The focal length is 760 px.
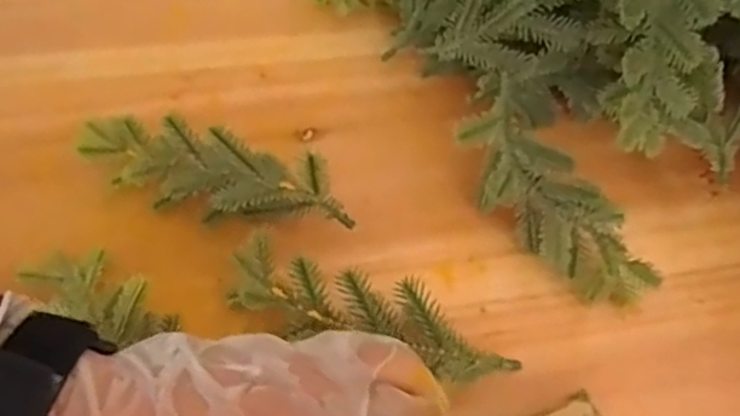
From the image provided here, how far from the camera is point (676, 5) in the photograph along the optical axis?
34.6 centimetres

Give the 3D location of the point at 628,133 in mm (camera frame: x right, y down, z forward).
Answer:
(117, -34, 344)

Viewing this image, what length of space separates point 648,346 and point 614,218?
0.194 ft

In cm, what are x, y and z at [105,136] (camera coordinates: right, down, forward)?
(-12.5, -3.4, 36.0)

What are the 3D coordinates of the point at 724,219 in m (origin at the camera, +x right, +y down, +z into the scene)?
(0.178, 0.006, 0.382)

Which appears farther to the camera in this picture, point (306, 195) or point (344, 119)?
point (344, 119)

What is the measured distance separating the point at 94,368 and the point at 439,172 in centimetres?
21.5

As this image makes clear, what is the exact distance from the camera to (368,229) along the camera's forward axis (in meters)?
0.362

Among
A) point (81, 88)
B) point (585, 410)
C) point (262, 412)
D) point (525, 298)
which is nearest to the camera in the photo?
point (262, 412)

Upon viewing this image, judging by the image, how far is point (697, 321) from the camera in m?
0.349

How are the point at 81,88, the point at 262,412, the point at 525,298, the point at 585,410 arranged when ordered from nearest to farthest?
the point at 262,412 → the point at 585,410 → the point at 525,298 → the point at 81,88

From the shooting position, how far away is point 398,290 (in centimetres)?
31.4

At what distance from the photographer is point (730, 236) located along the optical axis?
37.6 cm

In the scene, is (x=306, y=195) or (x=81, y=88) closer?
(x=306, y=195)

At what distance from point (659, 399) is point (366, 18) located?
251 millimetres

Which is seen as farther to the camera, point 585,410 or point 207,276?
point 207,276

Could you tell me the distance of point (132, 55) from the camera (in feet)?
1.323

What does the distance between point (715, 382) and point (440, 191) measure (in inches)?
5.95

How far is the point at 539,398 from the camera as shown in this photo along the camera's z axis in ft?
1.034

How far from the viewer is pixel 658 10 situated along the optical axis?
346 mm

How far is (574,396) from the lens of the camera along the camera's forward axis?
319mm

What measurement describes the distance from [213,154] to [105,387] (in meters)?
0.166
